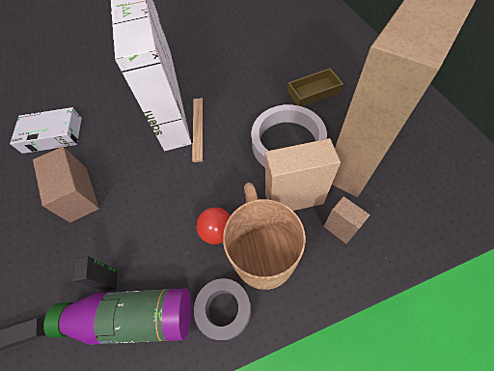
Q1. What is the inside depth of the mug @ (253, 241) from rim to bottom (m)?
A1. 0.068 m.

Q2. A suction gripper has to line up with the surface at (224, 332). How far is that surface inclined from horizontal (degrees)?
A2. 1 degree.

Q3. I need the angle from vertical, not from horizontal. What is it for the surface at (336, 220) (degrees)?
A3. 0 degrees.

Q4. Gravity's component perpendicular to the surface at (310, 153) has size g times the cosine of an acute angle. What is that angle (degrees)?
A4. 0 degrees.

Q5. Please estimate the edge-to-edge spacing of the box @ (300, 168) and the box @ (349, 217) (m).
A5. 0.017 m.

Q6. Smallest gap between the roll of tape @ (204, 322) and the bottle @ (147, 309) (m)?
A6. 0.007 m.

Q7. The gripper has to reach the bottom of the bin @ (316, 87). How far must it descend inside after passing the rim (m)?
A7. 0.014 m.

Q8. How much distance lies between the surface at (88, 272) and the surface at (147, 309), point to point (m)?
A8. 0.064 m.

